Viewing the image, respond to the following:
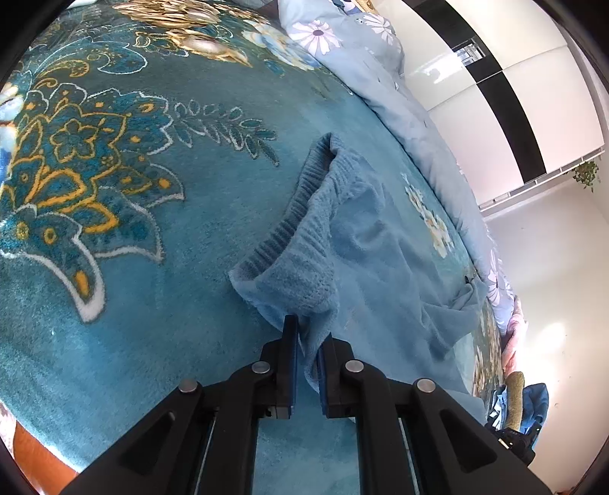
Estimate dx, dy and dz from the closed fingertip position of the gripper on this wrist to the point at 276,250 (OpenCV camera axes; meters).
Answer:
(-0.016, -0.042, 0.015)

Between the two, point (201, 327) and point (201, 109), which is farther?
point (201, 109)

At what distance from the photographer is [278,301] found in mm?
106

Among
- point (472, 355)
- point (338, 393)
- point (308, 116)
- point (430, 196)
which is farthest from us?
point (430, 196)

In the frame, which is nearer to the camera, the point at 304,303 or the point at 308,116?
the point at 304,303

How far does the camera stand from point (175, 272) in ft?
0.343

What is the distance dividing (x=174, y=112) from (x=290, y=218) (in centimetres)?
12.5

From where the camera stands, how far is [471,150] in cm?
135.6

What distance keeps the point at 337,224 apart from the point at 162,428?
163mm

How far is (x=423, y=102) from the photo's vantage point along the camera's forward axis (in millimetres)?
1270

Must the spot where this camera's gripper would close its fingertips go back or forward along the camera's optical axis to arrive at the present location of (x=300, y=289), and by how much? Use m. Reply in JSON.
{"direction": "back", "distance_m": 0.027}

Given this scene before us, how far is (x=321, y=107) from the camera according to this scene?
11.19 inches

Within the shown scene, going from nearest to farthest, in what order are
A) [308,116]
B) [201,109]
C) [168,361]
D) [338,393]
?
[338,393] → [168,361] → [201,109] → [308,116]

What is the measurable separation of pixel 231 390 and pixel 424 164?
1.980 feet

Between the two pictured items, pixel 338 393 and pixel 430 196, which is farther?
pixel 430 196

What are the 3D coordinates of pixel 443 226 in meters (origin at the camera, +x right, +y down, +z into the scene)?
(0.332, -0.084, 0.479)

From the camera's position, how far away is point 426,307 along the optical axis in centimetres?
23.7

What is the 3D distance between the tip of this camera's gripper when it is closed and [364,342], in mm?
67

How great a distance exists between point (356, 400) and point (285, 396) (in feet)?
0.076

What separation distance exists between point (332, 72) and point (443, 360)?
58.3cm

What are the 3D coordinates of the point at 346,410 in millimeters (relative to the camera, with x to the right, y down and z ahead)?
(14, 48, 64)

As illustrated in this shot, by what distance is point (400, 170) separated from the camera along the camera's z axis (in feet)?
1.333

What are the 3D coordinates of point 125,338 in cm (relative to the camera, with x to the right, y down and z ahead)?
(-8.0, 3.4, 7.8)

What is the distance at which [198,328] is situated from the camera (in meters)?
0.103

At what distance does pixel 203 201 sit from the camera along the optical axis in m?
0.127

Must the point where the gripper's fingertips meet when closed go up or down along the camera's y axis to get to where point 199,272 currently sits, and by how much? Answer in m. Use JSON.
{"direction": "up", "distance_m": 0.030}

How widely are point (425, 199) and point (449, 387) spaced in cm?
38.5
